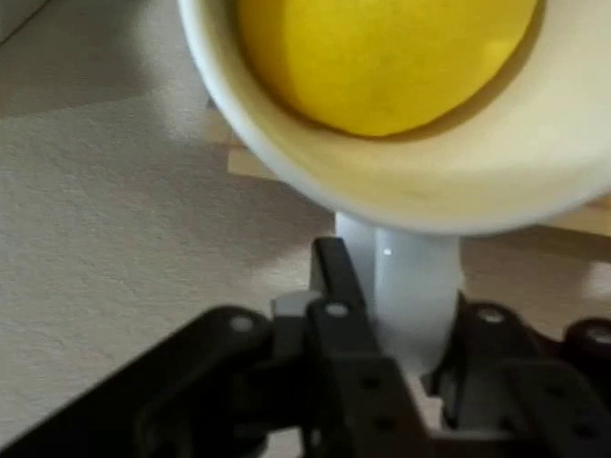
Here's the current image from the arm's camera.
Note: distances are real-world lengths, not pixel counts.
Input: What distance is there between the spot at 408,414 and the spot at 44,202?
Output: About 19.6 inches
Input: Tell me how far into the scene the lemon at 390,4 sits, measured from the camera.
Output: About 4.6 inches
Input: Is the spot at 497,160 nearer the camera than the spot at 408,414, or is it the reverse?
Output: The spot at 408,414
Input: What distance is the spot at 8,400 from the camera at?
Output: About 15.2 inches
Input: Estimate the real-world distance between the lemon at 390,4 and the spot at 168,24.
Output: About 31.8 inches
